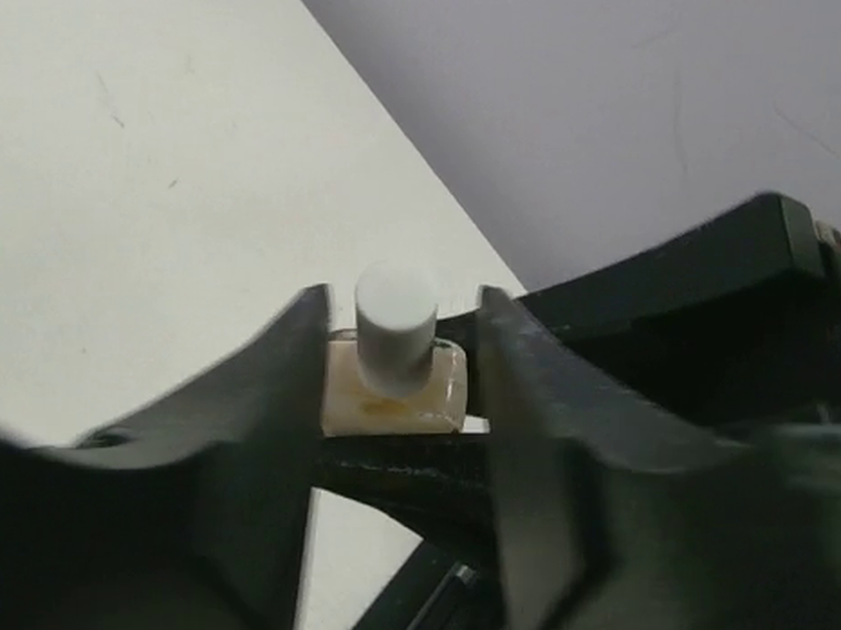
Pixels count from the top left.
i need the depth for the white cap at pixel (394, 291)
approximately 131 mm

how wide would u say the white cap at pixel (394, 291) is
approximately 15 mm

what is distance of the bottle at pixel (397, 379) to the camera
approximately 144 mm

